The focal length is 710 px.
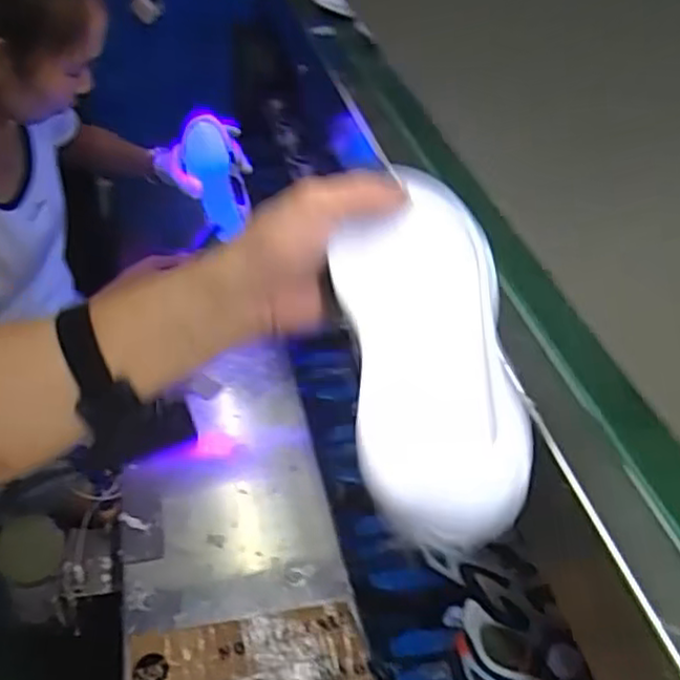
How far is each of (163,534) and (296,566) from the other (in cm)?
14.3

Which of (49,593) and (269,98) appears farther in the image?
(269,98)

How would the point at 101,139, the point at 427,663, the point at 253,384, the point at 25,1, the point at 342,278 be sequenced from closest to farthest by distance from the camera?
the point at 342,278 < the point at 25,1 < the point at 427,663 < the point at 253,384 < the point at 101,139

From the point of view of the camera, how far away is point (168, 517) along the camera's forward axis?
0.76m

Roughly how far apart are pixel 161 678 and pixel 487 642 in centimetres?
29.5

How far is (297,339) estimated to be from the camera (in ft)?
3.15

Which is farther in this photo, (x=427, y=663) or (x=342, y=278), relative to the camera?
(x=427, y=663)

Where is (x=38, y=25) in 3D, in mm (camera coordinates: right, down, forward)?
(-289, -301, 640)

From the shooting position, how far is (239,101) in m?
1.26

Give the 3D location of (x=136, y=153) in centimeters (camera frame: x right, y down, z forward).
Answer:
(-29.6, -27.2, 99.6)

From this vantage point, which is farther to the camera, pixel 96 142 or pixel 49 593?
pixel 96 142

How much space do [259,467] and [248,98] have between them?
2.380 feet

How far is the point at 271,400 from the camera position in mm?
890

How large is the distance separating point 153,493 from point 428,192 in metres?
0.51

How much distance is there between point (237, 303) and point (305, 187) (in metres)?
0.08

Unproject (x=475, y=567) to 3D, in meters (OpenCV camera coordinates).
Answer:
(0.137, 0.230, 0.747)

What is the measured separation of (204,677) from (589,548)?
0.37 m

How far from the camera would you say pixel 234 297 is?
409 mm

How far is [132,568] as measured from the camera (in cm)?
71.6

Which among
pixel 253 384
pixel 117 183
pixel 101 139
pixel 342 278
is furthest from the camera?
pixel 117 183

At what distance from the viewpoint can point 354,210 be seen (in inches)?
15.87

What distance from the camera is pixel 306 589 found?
72.5 cm

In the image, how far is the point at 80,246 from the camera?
132.5 centimetres
